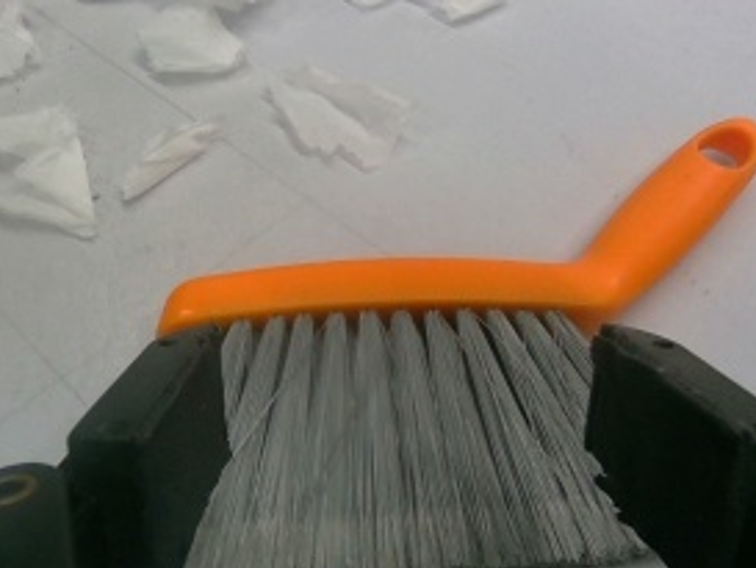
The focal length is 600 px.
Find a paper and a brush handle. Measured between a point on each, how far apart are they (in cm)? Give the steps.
Paper: pixel (181, 145), depth ≈ 20.6 cm
Brush handle: pixel (671, 211), depth ≈ 18.0 cm
Offset across the image ≈ 15.8 cm
Depth offset = 20.6 - 18.0 = 2.6 cm
Straight-line distance = √(offset across the image² + depth offset²) = √(15.8² + 2.6²) = 16.0 cm
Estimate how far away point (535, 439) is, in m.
0.129
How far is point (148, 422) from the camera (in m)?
0.071
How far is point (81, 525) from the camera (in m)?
0.066
